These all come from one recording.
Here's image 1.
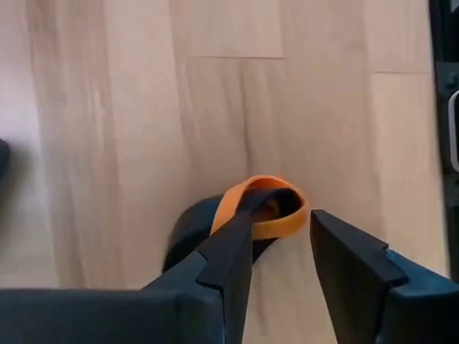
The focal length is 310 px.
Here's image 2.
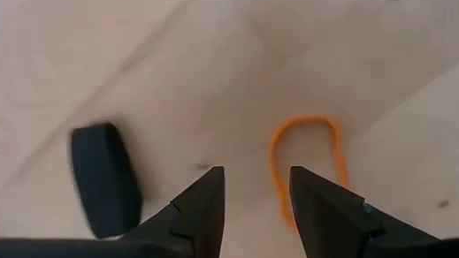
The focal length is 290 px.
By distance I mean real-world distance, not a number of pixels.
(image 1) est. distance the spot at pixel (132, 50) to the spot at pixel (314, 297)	5 in.
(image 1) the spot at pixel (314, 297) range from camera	5 in.
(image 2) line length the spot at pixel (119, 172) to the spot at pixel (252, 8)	4 in.
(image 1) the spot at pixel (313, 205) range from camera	5 in.
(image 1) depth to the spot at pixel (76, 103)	4 in.
